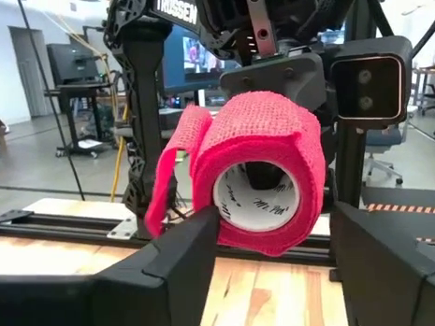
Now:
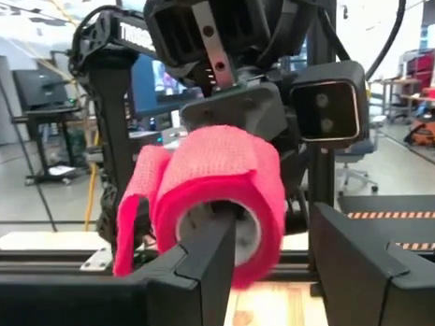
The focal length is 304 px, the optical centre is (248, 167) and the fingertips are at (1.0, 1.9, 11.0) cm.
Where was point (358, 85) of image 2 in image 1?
[406, 61]
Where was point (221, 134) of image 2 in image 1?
[264, 99]
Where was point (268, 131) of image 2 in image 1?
[309, 102]
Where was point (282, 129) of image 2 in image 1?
[321, 102]
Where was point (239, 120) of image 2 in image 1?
[280, 90]
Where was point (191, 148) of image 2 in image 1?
[234, 110]
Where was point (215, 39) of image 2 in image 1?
[260, 4]
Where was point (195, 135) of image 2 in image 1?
[237, 99]
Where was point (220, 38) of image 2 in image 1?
[265, 4]
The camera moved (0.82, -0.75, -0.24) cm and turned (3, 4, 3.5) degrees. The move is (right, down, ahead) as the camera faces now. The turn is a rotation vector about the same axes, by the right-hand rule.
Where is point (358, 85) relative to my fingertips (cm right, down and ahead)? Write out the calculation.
In image 1: (406, 61)
Lens distortion: small
Without the rotation = (406, 61) rotated by (-3, -4, -3.5) degrees = (372, 73)
Shift in x = 372 - 358 = 14 px
Pixels from centre = 372 - 248 = 124 px
Depth = (focal length * move right - pixels from centre * move ahead) / shift = (304 * 0.82 - 124 * (-0.24)) / 14 = (249.28 - (-29.76)) / 14 = 279.04 / 14 = 19.9 cm
Right of the camera = (x - centre x) * depth / focal length = (358 - 248) * 19.9 / 304 = 7.2 cm
Down from the camera = (y - centre y) * depth / focal length = (85 - 167) * 19.9 / 304 = -5.4 cm
Offset = (right, down, depth) - fingertips = (7.2, -5.4, 19.9) - (1.0, 1.9, 11.0) = (6.2, -7.3, 8.9) cm
Would the fingertips close on that exact spot? no
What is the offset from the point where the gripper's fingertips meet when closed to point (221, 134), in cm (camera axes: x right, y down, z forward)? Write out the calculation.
In image 1: (264, 99)
Lens distortion: small
Without the rotation = (264, 99) rotated by (-3, -4, -3.5) degrees = (239, 115)
Shift in y = 115 - 134 = -19 px
Pixels from centre = 115 - 167 = -52 px
Depth = (focal length * move down - pixels from centre * move ahead) / shift = (304 * (-0.75) - (-52) * (-0.24)) / (-19) = (-228 - 12.48) / (-19) = -240.48 / (-19) = 12.7 cm
Right of the camera = (x - centre x) * depth / focal length = (221 - 248) * 12.7 / 304 = -1.1 cm
Down from the camera = (y - centre y) * depth / focal length = (134 - 167) * 12.7 / 304 = -1.4 cm
Offset = (right, down, depth) - fingertips = (-1.1, -1.4, 12.7) - (1.0, 1.9, 11.0) = (-2.1, -3.3, 1.7) cm
Would the fingertips close on that exact spot? no
